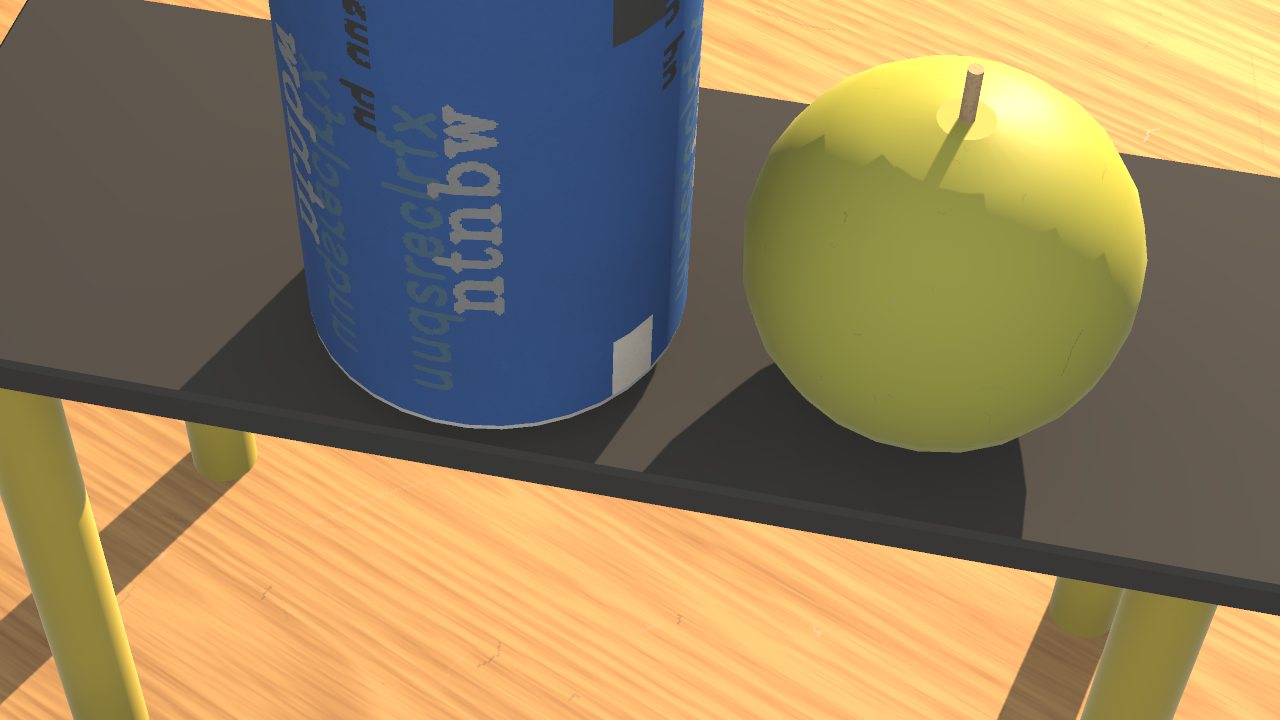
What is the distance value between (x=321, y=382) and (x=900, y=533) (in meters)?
0.101

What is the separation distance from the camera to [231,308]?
386mm

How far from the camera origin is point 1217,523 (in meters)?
0.361

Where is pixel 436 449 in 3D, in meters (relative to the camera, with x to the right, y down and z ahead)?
(-0.034, 0.015, 0.370)

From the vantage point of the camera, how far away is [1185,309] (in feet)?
1.284

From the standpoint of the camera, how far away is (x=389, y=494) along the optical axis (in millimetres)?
530

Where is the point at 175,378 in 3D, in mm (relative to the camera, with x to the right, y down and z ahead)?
(-79, 3, 375)

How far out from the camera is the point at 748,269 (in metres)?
0.352

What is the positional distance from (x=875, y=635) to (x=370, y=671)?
0.116 meters

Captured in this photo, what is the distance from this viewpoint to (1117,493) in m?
0.364

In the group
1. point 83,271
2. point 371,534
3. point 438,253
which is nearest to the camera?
point 438,253

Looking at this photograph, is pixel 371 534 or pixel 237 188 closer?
pixel 237 188

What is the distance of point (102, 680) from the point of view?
460mm

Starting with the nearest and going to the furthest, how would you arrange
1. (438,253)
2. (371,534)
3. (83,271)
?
1. (438,253)
2. (83,271)
3. (371,534)

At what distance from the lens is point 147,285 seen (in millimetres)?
389

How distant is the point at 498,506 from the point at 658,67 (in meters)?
0.225

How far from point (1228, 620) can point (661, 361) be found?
7.74 inches

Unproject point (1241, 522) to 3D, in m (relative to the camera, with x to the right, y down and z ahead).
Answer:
(0.099, 0.027, 0.361)

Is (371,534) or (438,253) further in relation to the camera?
(371,534)

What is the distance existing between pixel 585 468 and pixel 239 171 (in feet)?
0.308

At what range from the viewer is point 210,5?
2.112 feet

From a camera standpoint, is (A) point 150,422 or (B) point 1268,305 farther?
(A) point 150,422

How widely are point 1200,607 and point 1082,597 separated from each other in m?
0.133
